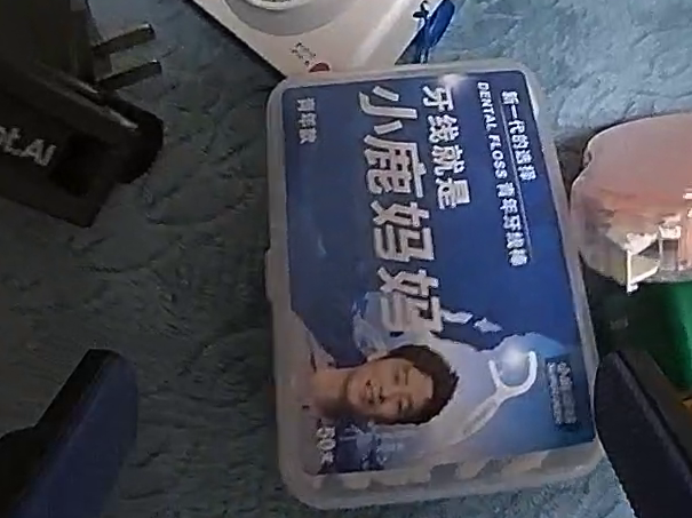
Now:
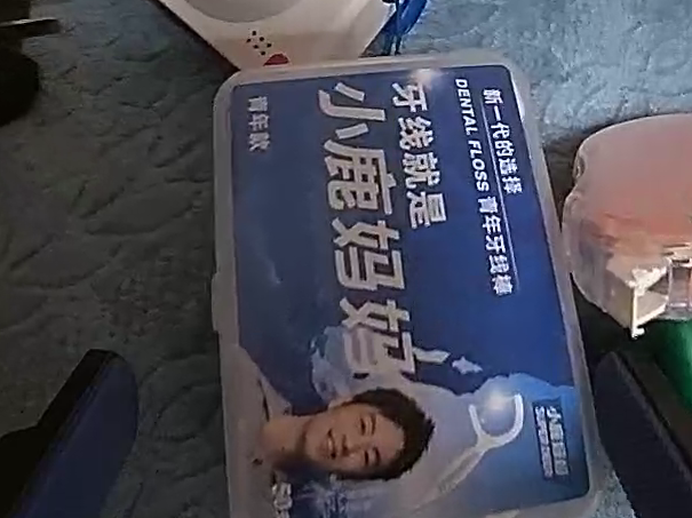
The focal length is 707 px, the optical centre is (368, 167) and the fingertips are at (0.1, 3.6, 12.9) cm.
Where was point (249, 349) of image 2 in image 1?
[299, 312]
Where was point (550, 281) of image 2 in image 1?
[560, 255]
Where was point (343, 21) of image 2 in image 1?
[378, 33]
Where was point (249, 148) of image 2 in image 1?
[299, 141]
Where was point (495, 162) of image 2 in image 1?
[512, 154]
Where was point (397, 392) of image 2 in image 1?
[427, 348]
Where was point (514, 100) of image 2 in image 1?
[529, 100]
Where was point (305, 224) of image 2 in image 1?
[347, 206]
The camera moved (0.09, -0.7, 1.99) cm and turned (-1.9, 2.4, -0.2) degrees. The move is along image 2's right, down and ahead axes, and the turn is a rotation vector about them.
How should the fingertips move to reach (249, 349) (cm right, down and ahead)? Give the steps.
Match in image 1: (299, 312)
Lens distortion: small
Corrected for the turn = (299, 312) rotated by (1.9, -2.4, 0.2) degrees = (269, 288)
Parallax in y = 288 − 349 = -61 px
Pixels from centre = 288 − 167 = 121 px
Depth = (focal length × move down − pixels from centre × move ahead) ÷ parallax = (707 × (-0.7) − 121 × 1.99) ÷ (-61) = (-494.9 − 240.79) ÷ (-61) = -735.69 ÷ (-61) = 12.1 cm
Right of the camera = (x − centre x) × depth ÷ focal length = (249 − 368) × 12.1 ÷ 707 = -2.0 cm
Down from the camera = (y − centre y) × depth ÷ focal length = (349 − 167) × 12.1 ÷ 707 = 3.1 cm
From the fingertips = (right, down, depth) − fingertips = (-2.0, 3.1, 12.1) − (0.1, 3.6, 12.9) = (-2.1, -0.5, -0.8) cm
Would the fingertips close on that exact spot? maybe
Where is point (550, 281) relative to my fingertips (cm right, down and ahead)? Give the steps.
Match in image 1: (560, 255)
Lens distortion: small
Corrected for the turn = (560, 255) rotated by (1.9, -2.4, 0.2) degrees = (528, 231)
Parallax in y = 231 − 281 = -50 px
Pixels from centre = 231 − 167 = 64 px
Depth = (focal length × move down − pixels from centre × move ahead) ÷ parallax = (707 × (-0.7) − 64 × 1.99) ÷ (-50) = (-494.9 − 127.36) ÷ (-50) = -622.26 ÷ (-50) = 12.4 cm
Right of the camera = (x − centre x) × depth ÷ focal length = (550 − 368) × 12.4 ÷ 707 = 3.2 cm
Down from the camera = (y − centre y) × depth ÷ focal length = (281 − 167) × 12.4 ÷ 707 = 2.0 cm
From the fingertips = (right, down, depth) − fingertips = (3.2, 2.0, 12.4) − (0.1, 3.6, 12.9) = (3.1, -1.6, -0.5) cm
Would the fingertips close on that exact spot? maybe
